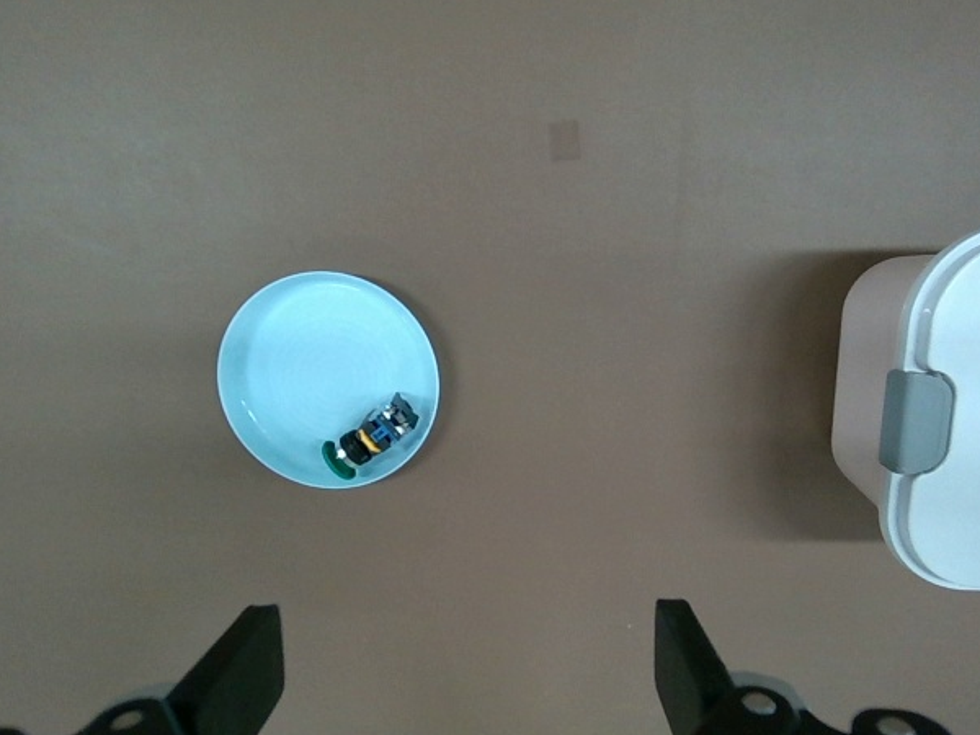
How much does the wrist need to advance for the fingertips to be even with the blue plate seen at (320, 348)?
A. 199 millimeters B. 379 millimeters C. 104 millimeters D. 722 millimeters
B. 379 millimeters
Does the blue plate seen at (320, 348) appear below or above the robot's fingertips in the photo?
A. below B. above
B. above
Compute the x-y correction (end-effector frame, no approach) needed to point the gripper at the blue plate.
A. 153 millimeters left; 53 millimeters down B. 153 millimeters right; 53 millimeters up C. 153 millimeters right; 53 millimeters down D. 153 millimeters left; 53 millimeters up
D. 153 millimeters left; 53 millimeters up
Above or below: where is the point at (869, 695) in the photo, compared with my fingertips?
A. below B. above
A. below
